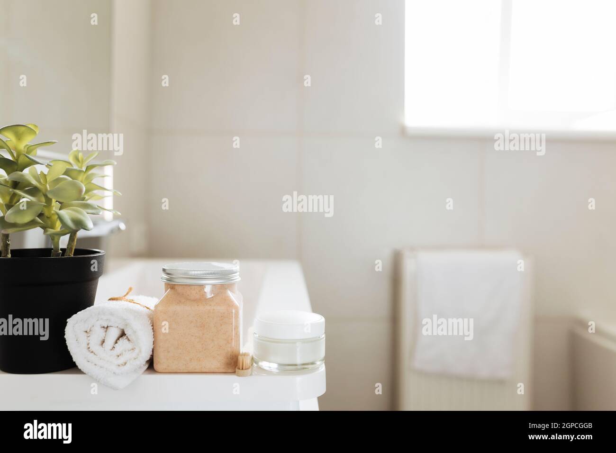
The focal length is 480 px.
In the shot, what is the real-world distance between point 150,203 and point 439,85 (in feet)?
3.41

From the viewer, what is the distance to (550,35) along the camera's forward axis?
5.36 ft

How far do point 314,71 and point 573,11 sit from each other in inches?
36.5

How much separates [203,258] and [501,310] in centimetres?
92

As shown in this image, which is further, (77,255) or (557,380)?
(557,380)

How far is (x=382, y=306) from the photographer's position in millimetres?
1553

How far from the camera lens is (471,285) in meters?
1.42

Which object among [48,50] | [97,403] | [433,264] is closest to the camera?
[97,403]

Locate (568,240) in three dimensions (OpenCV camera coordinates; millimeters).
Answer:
(865, 48, 1576)

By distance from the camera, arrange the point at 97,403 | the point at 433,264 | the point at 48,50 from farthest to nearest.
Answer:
the point at 433,264, the point at 48,50, the point at 97,403

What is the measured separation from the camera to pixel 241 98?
1511 mm

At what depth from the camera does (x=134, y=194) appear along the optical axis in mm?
1365

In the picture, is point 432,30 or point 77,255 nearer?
point 77,255

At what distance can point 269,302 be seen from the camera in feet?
2.48

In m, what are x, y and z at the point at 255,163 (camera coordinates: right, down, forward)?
(-0.17, -0.20, 1.52)

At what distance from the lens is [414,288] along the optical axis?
144 cm

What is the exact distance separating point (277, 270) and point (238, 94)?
655 millimetres

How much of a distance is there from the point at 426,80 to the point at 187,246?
0.97m

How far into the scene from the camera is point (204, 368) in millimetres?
439

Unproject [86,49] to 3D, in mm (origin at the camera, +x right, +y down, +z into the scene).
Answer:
(-484, -386, 1035)

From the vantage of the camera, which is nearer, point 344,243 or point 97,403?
point 97,403

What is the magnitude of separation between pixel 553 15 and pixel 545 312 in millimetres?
1005
